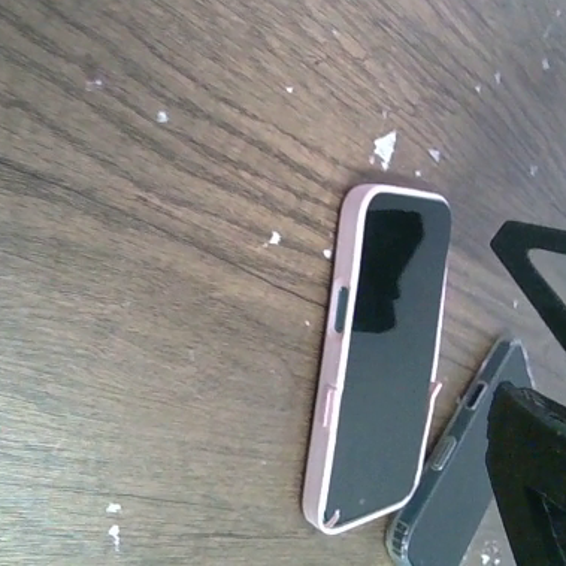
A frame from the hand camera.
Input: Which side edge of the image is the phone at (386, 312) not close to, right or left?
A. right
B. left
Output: B
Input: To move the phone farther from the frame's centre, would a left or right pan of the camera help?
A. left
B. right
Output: A
